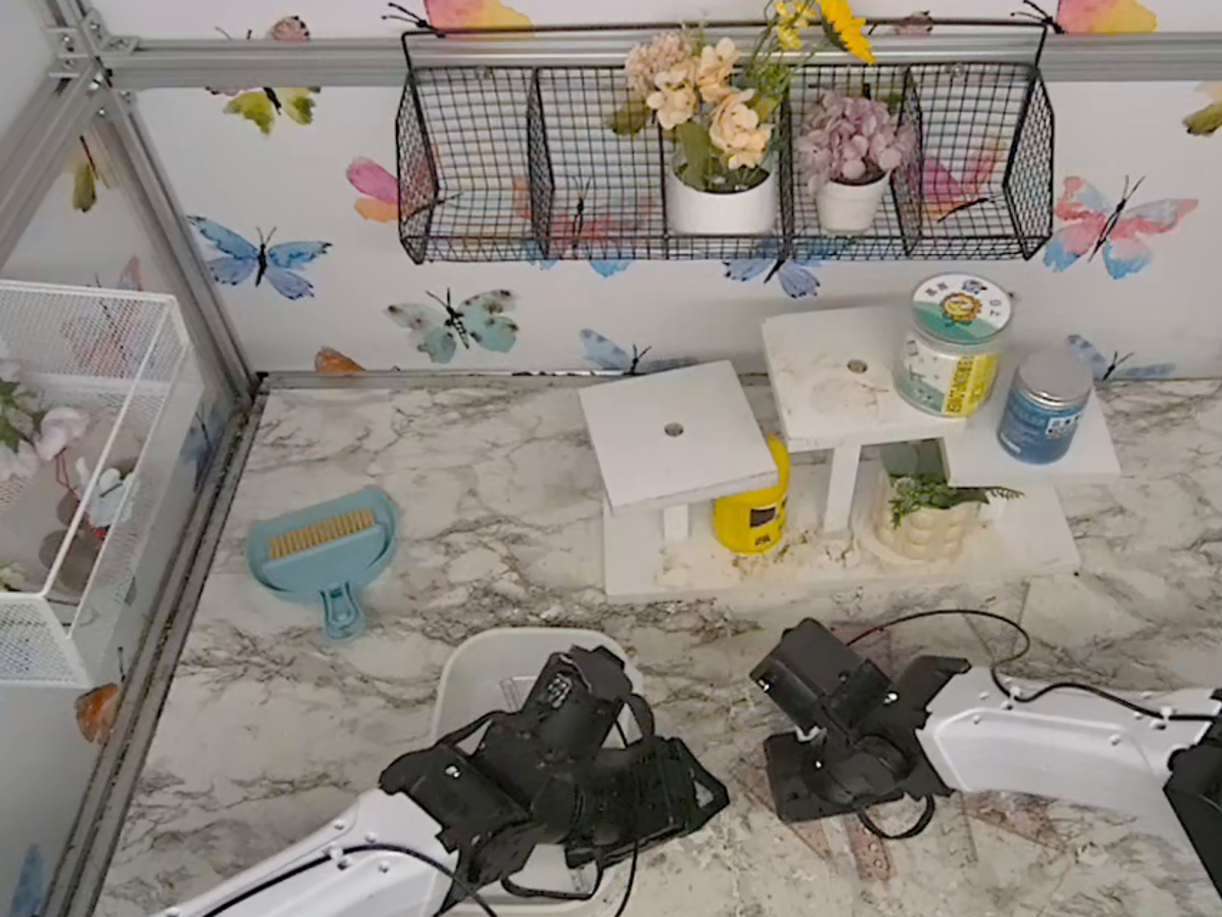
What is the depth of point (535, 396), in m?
1.23
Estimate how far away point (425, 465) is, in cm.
116.1
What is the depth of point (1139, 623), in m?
1.04
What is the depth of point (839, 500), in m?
1.05
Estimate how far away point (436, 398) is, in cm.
122.8
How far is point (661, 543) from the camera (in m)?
1.07
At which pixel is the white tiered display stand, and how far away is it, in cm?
(822, 478), 103.0 cm
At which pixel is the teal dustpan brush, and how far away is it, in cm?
(324, 548), 106.8 cm
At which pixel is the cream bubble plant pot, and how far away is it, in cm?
(928, 520), 100.4 cm
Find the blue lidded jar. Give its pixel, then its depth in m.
(1049, 389), 0.894 m
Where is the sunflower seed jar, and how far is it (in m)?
(950, 369), 0.845 m
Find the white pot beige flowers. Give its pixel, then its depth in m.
(710, 193), 0.920 m
